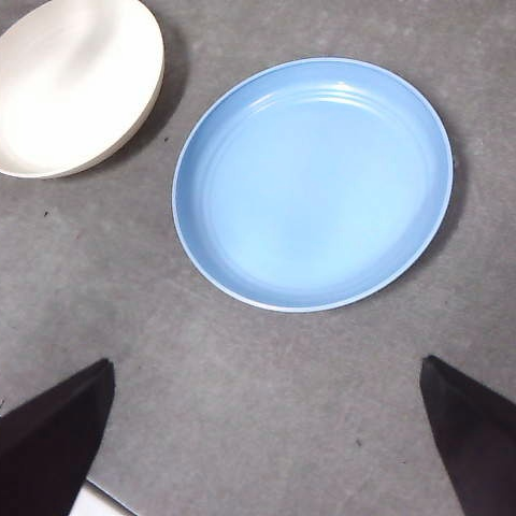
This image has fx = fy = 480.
**Question:** which way to nudge the arm for the white plate at (66, 87), left or right
**Answer:** Left

**Question:** Tell me which way, left or right, the TCP should go for the blue plate at (312, 182).
**Answer:** Right

**Question:** What's the camera's distance to the blue plate at (312, 182)?
**Answer:** 36.2 centimeters

